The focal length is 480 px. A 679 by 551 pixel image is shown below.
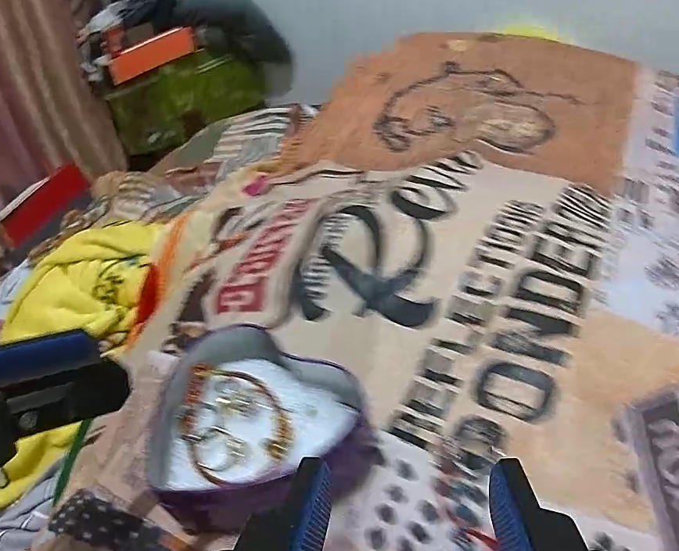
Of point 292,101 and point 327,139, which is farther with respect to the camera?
point 292,101

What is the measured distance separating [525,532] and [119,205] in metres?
1.012

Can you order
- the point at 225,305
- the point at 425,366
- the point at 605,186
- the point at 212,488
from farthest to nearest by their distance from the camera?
1. the point at 605,186
2. the point at 225,305
3. the point at 425,366
4. the point at 212,488

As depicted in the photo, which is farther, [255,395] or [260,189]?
[260,189]

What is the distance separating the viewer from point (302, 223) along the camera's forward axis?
363 millimetres

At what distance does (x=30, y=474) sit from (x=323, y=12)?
63.50 inches

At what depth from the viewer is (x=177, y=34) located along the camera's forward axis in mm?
1404

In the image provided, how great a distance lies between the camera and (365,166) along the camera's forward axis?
561mm

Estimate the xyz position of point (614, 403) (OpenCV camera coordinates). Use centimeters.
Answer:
(13.1, 5.8, 19.8)

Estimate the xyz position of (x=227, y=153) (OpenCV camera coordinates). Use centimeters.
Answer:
(-26.6, -29.1, 109.7)

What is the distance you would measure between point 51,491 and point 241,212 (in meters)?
0.347

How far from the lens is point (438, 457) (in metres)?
0.208

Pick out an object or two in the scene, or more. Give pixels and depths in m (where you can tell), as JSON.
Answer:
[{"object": "purple heart-shaped tin", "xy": [264, 334], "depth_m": 0.244}, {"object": "red-gold bangle", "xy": [232, 432]}, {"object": "crumpled yellow blanket", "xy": [84, 284], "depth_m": 0.521}]

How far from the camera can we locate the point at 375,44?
152.6 cm

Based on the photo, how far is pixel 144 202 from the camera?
92.5cm

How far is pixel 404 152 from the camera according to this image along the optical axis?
0.568m

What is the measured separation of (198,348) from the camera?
0.242 metres

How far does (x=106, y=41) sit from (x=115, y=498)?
1.779 meters
